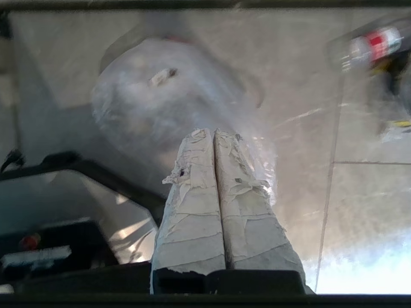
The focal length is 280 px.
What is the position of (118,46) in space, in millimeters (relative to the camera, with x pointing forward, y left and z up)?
(657, 212, 262)

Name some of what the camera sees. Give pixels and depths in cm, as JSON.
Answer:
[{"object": "trash bag", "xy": [160, 98], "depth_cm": 68.4}]

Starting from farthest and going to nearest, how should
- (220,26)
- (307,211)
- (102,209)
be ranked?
(307,211), (220,26), (102,209)

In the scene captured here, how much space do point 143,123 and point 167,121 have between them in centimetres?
6.2

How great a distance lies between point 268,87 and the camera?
2.262 feet

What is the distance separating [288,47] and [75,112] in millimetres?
550

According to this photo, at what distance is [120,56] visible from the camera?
0.66 meters

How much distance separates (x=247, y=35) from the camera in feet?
2.16

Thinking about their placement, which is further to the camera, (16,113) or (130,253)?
(16,113)

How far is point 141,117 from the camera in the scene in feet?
2.28

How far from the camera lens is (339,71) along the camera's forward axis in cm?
68.4

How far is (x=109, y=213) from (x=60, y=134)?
34.1 cm

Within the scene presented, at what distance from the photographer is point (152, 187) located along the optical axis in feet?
2.42

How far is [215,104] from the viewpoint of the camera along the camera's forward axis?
0.68 meters

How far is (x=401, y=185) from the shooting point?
762mm

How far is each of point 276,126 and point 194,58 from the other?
0.27 meters

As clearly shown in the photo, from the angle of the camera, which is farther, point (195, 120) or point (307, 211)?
point (307, 211)

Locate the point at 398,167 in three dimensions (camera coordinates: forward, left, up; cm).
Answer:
(75.0, -50.6, -3.7)
